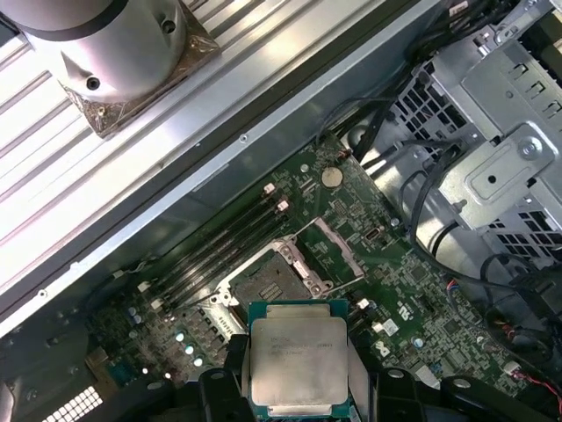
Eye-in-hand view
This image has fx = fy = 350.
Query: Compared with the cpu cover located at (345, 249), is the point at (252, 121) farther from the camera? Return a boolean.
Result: false
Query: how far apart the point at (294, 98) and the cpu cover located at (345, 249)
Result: 17.8 centimetres
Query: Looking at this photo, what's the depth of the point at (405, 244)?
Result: 33.2 centimetres
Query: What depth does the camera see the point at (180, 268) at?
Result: 33.3 centimetres
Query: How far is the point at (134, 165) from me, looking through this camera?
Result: 36.7 centimetres
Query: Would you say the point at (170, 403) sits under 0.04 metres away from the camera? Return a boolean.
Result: false
